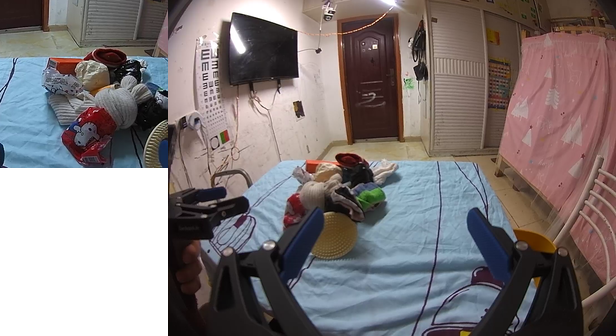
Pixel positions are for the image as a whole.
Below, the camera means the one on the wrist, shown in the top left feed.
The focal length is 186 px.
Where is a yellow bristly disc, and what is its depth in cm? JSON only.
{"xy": [154, 145], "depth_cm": 19.5}
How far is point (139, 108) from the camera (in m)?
0.23
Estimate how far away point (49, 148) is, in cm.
22.1
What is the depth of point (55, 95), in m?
0.28
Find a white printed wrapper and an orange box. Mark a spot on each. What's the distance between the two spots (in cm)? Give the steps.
White printed wrapper: pixel (61, 83), depth ≈ 26.2 cm
Orange box: pixel (65, 65), depth ≈ 29.4 cm
Gap across the image ≈ 3.0 cm
Depth gap = 29.4 − 26.2 = 3.2 cm
Straight-line distance = √(gap across the image² + depth gap²) = √(3.0² + 3.2²) = 4.4 cm
